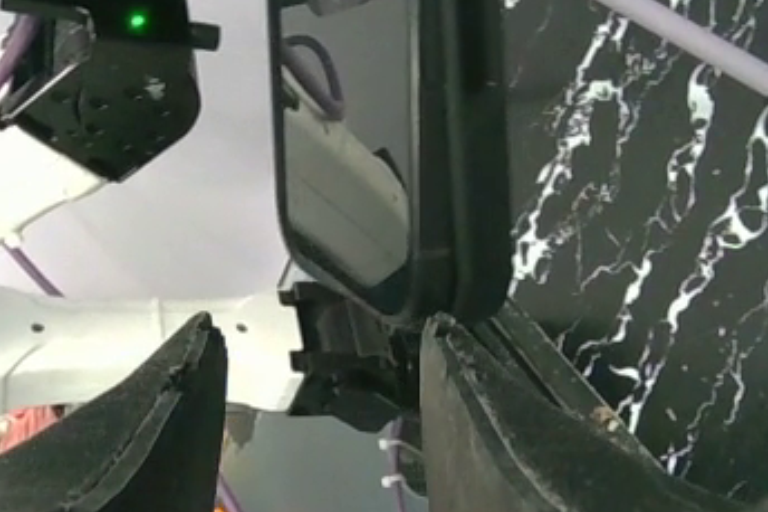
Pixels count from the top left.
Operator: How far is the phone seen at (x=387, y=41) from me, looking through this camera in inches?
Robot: Approximately 5.8 inches.
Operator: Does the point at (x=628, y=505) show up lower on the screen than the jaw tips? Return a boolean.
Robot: True.
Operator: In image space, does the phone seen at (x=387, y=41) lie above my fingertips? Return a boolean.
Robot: True.
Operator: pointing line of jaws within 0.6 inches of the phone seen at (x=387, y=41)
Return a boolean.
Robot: False
